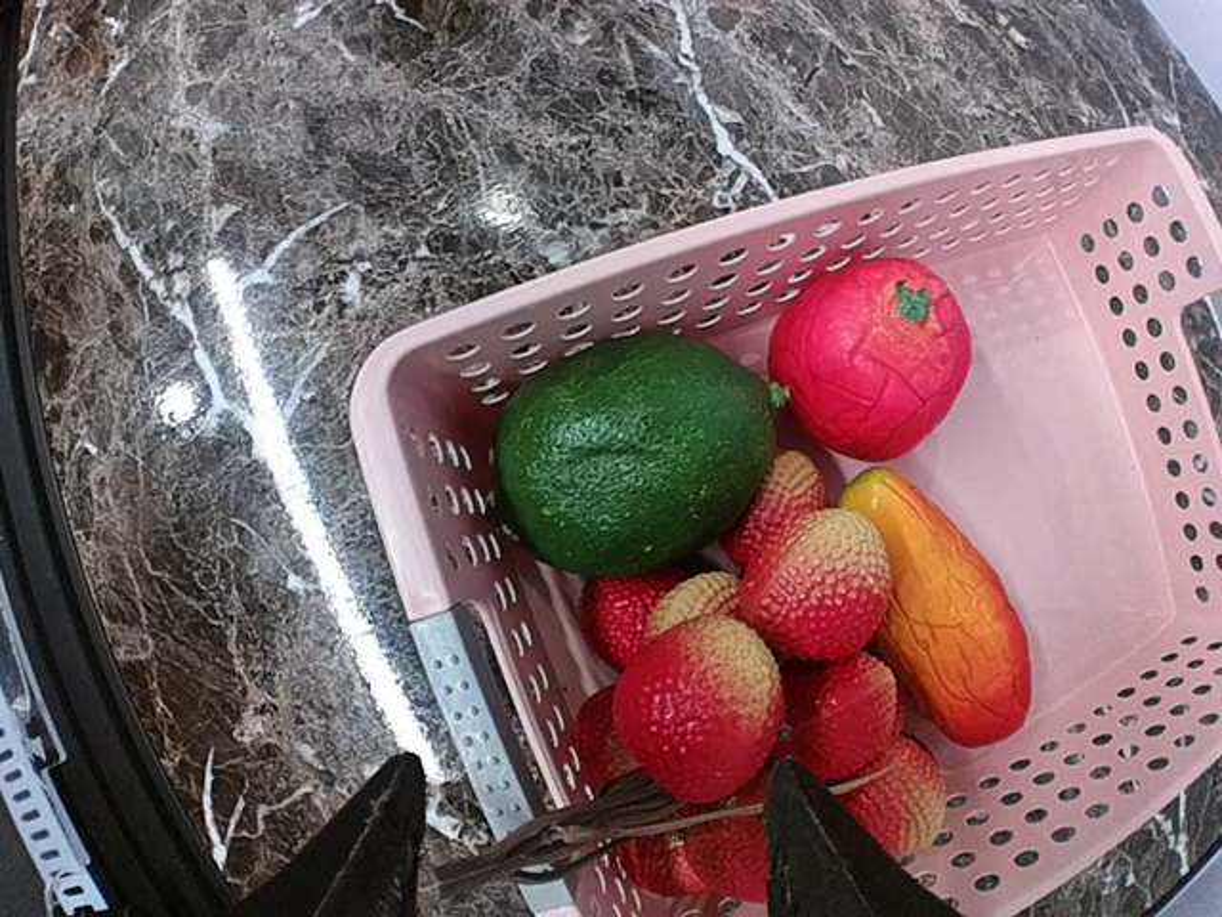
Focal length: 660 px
1. The pink basket at (392, 411) or the red round fruit at (869, 358): which one is farther away from the camera?
red round fruit
2. How far off is the green fruit at (636, 453) from the pink basket at (392, 411) (inches)?
2.4
3. how wide would u say the green fruit at (636, 453) is
Answer in inches.
3.0
4. So how far away from us is the green fruit at (636, 453) in this picture (inches)?
6.3
